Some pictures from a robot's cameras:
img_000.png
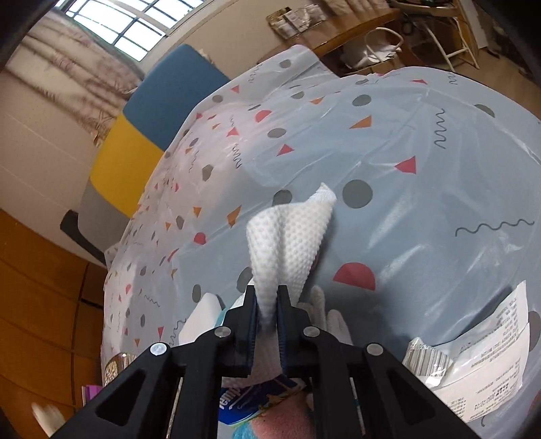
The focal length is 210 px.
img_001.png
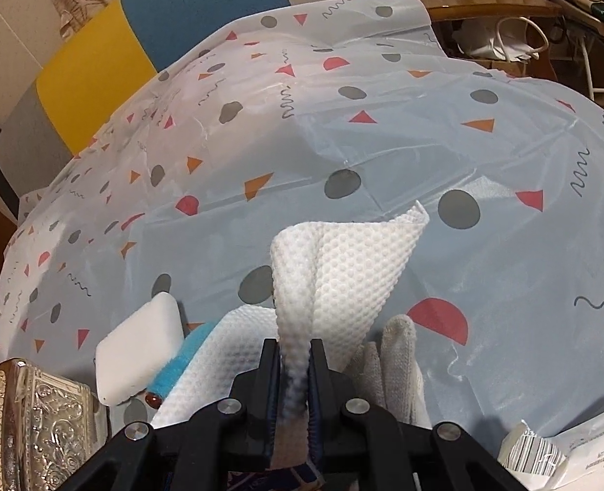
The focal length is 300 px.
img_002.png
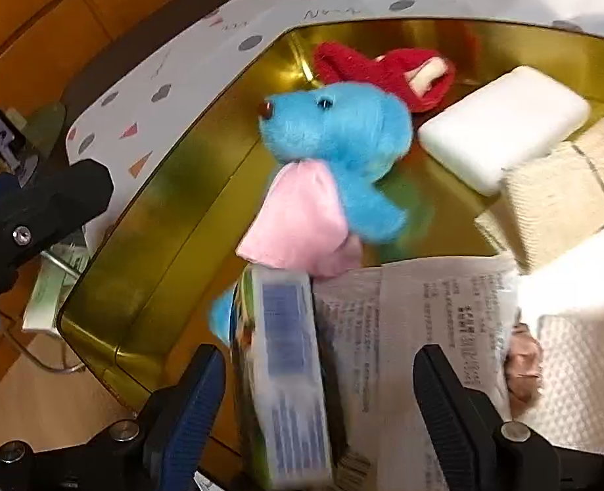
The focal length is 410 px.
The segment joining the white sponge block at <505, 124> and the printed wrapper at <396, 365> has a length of 14 centimetres.
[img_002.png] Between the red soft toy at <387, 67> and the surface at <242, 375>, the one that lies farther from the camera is the red soft toy at <387, 67>.
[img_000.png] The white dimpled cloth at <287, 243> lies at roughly 12 centimetres from the camera.
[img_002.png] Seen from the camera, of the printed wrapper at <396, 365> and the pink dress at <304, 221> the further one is the pink dress.
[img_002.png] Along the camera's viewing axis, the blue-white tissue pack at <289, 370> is 13 centimetres out.
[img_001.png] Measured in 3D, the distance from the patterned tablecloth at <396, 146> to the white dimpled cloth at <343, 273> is 17 centimetres.
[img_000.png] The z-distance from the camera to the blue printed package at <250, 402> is 11 centimetres.
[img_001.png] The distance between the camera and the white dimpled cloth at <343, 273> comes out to 12 centimetres.
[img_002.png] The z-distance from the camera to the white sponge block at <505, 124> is 19 centimetres.
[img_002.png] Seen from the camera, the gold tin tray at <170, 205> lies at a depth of 24 centimetres.
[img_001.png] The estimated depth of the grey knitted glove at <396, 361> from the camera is 13 centimetres.
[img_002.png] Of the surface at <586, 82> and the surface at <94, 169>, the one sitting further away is the surface at <586, 82>.
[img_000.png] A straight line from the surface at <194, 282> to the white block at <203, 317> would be 9 centimetres long.
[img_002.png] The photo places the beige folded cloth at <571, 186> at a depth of 15 centimetres.
